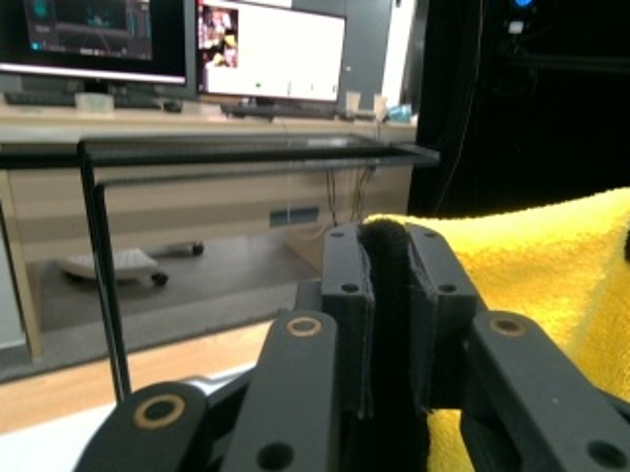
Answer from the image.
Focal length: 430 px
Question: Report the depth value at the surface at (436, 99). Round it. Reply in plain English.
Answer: Judging by eye, the surface at (436, 99) is 1.4 m from the camera.

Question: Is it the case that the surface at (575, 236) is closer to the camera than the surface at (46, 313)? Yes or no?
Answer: yes

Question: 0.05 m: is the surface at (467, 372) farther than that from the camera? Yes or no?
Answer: yes

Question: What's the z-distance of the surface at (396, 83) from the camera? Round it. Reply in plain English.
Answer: Judging by eye, the surface at (396, 83) is 5.0 m from the camera.

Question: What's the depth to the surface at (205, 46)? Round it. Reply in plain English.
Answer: Looking through the camera, the surface at (205, 46) is about 1.6 m away.

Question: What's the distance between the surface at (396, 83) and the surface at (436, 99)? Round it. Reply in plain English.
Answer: distance from the surface at (396, 83) to the surface at (436, 99) is roughly 3.8 m

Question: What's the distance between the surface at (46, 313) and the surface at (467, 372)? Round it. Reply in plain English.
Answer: A string stretched from the surface at (46, 313) to the surface at (467, 372) would measure 1.8 m.

